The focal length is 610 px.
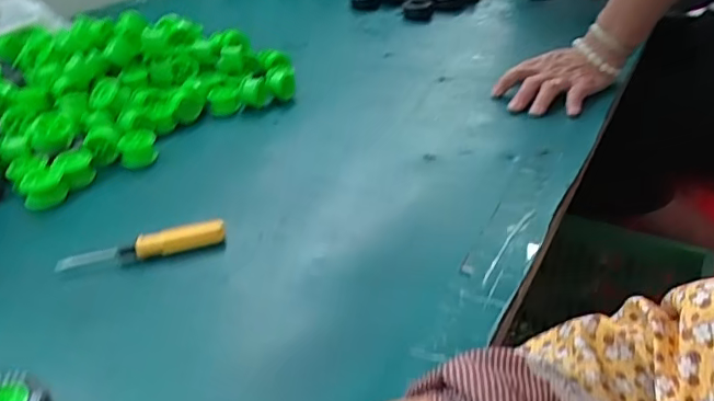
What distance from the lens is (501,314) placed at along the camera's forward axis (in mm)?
413

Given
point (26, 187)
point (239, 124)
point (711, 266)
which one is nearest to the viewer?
point (26, 187)

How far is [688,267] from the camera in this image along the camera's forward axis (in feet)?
3.47

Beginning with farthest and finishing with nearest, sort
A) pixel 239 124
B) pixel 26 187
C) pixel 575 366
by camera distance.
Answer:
1. pixel 239 124
2. pixel 26 187
3. pixel 575 366

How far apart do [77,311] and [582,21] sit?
1.07 meters

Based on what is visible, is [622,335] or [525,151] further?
[525,151]

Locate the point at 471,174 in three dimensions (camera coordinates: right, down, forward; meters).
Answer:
(0.110, -0.025, 0.586)

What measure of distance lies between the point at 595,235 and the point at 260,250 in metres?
0.73

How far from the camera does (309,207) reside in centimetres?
54.8

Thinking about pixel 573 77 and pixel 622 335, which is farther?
pixel 573 77

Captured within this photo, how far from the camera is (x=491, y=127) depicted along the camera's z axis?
0.67m

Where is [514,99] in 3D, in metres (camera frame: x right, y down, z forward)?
(0.182, -0.118, 0.711)

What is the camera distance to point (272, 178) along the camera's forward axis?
0.57m

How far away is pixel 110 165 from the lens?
61.4 cm

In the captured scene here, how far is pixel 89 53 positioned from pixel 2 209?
0.24m

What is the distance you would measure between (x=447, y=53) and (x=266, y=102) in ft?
0.96

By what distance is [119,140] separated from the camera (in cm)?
61.4

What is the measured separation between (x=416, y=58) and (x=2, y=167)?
55.9 cm

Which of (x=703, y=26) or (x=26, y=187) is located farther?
(x=703, y=26)

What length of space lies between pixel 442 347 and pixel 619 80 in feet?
1.64

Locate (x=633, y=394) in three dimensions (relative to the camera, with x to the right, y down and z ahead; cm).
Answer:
(13.3, 9.4, 29.5)

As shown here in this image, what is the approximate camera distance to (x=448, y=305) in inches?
16.77

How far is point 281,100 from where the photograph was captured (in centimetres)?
75.1
